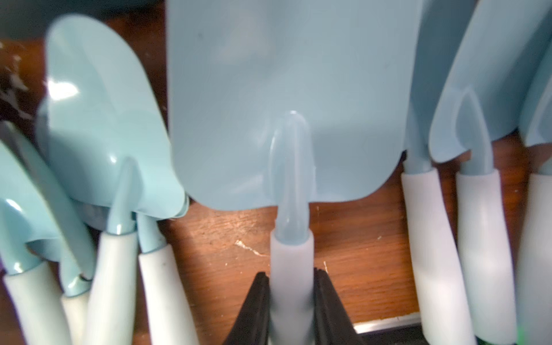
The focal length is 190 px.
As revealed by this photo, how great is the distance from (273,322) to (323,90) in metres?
0.083

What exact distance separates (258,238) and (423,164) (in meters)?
0.106

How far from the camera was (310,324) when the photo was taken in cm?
7.4

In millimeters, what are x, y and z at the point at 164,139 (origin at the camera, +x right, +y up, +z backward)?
(-56, 15, -95)

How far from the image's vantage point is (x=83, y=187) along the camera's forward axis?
10.1 cm

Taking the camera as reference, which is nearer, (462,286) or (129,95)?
(129,95)

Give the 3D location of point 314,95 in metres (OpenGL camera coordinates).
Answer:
(0.013, 0.026, -0.070)

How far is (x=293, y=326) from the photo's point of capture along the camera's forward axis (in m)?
0.071

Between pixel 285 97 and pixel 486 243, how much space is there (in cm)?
13.0

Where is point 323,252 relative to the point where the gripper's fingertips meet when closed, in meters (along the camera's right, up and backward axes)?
(0.026, 0.000, -0.038)

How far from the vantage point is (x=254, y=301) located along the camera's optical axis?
0.239 feet

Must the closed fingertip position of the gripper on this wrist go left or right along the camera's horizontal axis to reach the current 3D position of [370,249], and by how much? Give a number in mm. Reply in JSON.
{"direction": "right", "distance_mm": 56}

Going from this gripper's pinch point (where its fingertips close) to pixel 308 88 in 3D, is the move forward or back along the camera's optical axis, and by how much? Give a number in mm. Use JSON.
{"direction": "back", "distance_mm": 25}

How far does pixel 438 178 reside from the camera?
107 mm

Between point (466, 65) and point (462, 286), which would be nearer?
point (466, 65)

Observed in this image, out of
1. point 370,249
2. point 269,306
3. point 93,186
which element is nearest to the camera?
point 269,306

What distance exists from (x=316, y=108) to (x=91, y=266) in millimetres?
145

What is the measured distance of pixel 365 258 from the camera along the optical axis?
13.0cm

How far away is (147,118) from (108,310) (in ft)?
0.335

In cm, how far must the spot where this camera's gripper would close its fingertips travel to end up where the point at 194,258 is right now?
7.5

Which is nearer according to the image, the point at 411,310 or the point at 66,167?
the point at 66,167

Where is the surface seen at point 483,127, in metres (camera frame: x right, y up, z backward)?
(0.102, 0.021, -0.096)

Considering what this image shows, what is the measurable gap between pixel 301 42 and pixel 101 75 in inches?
3.38

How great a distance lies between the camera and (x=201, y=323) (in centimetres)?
14.3

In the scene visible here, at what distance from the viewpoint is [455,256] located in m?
0.108

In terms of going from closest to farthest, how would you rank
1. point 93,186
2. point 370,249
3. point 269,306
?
point 269,306 → point 93,186 → point 370,249

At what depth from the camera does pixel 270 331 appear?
0.247 ft
